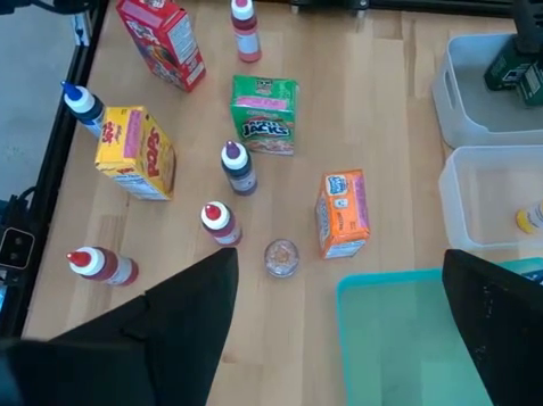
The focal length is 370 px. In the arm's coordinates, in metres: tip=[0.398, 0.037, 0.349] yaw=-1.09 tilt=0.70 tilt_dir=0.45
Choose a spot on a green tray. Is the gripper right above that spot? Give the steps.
Green tray: at (403, 331)
Going straight down, the gripper lands at: (309, 316)
Offset right in the image ~ 0.115 m
Offset up in the image ~ -0.017 m
Image right, in the arm's axes = (cos(yaw), sin(yaw)) = (cos(-1.09), sin(-1.09)) = (0.462, -0.887)
Image up, in the arm's axes = (-sin(yaw), cos(yaw)) = (0.887, 0.462)
Move = offset right * image right + offset up * image up = 0.115 * (0.462, -0.887) + (-0.017) * (0.887, 0.462) = (0.038, -0.110) m
New position = tip + move = (0.398, 0.037) + (0.038, -0.110) = (0.436, -0.073) m
Distance to move = sqrt(0.038**2 + (-0.110)**2) = 0.116 m
Lined up (within 0.02 m)? 0.116 >= 0.02, so no
